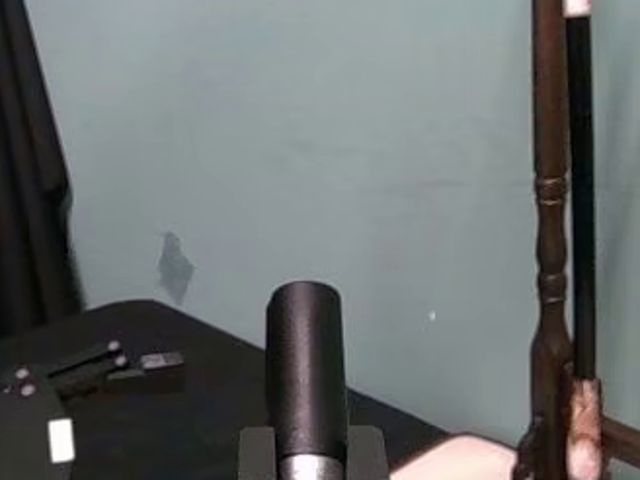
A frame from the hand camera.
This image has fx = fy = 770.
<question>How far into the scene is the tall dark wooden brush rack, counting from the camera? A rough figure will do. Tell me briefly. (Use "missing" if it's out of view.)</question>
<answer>30 cm from the camera.</answer>
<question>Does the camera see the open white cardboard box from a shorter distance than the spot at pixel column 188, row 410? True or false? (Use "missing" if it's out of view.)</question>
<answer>missing</answer>
